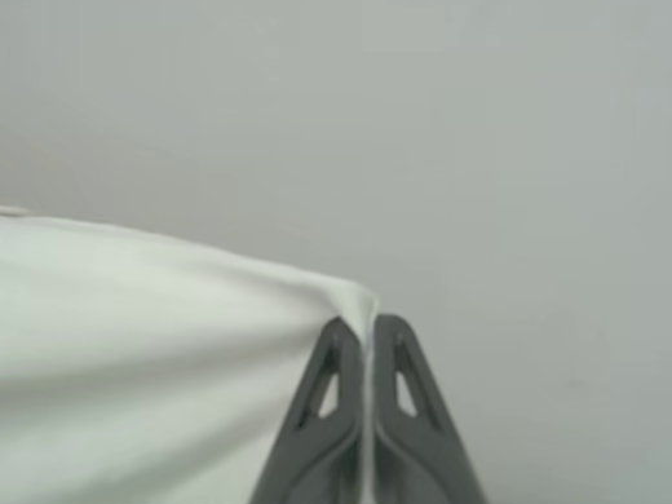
the spot at pixel (416, 185) range from camera	42.2cm
real distance the spot at pixel (287, 168) to the spot at pixel (213, 70)	7.4cm
depth gap the spot at pixel (553, 303) vs the spot at pixel (193, 18)	9.3cm
the spot at pixel (530, 180) to the spot at pixel (416, 185) dist	7.6cm
the spot at pixel (213, 70) camera depth	38.5cm
